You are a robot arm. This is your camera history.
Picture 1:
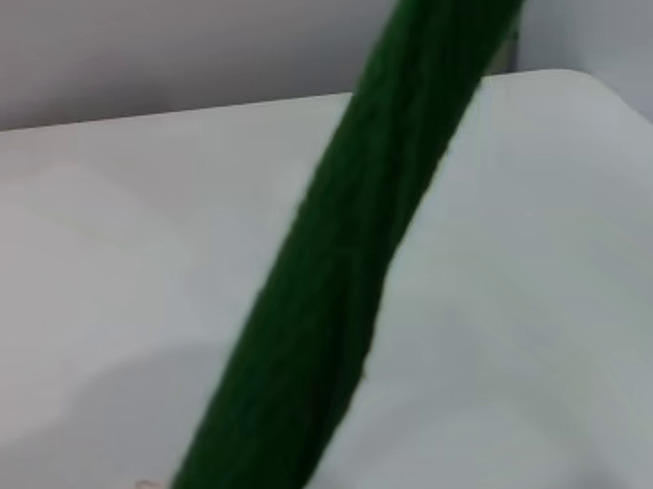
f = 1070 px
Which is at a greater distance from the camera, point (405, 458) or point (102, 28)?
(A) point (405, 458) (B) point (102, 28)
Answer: (B) point (102, 28)
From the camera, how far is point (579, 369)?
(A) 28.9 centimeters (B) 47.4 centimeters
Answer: (B) 47.4 centimeters
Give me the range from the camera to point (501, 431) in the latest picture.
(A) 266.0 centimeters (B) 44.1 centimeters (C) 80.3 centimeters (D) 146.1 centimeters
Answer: (B) 44.1 centimeters
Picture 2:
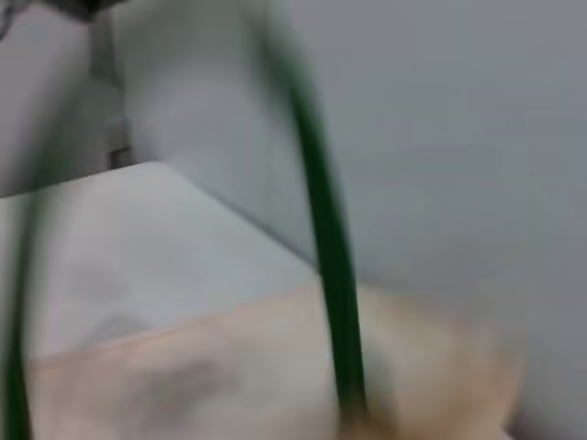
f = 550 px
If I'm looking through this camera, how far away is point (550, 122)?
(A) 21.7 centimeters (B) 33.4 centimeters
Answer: (B) 33.4 centimeters
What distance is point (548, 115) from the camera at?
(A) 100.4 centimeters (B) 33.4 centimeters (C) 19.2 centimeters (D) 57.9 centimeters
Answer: (B) 33.4 centimeters
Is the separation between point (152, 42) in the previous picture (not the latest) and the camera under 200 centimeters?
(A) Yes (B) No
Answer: (A) Yes
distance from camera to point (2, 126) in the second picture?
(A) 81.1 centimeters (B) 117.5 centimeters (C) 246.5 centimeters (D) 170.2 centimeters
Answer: (A) 81.1 centimeters
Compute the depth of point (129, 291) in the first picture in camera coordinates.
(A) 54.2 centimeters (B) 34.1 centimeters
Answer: (A) 54.2 centimeters
